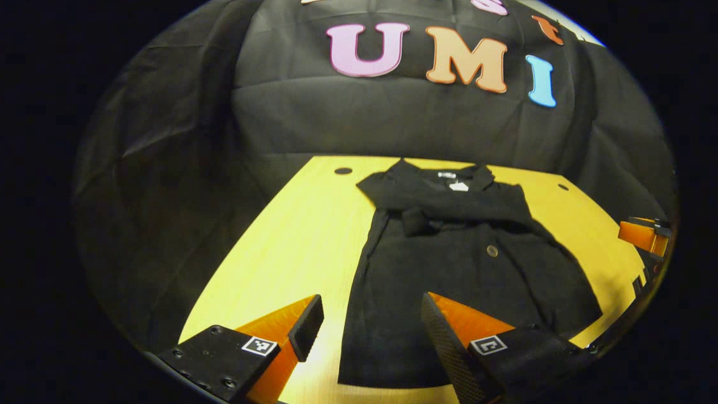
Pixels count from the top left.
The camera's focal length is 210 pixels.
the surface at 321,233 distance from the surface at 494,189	0.39 meters.
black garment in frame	Yep.
